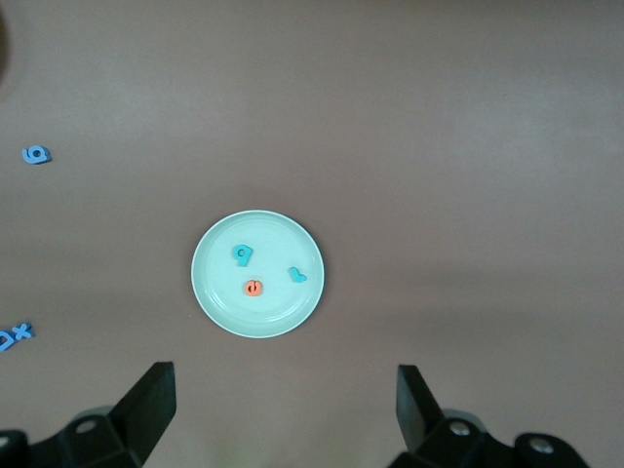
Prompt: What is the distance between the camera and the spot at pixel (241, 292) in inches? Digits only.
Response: 23.2

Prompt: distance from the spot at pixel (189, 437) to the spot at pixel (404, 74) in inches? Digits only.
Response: 26.7

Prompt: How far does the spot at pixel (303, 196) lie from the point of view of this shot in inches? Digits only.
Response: 22.5

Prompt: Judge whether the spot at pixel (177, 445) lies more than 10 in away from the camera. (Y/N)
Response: Y

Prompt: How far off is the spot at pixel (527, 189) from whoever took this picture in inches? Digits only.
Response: 22.7

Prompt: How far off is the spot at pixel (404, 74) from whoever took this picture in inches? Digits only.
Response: 21.5

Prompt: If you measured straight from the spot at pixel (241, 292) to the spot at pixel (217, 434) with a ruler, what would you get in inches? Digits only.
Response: 10.1

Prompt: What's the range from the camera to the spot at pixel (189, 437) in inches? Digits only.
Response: 25.1

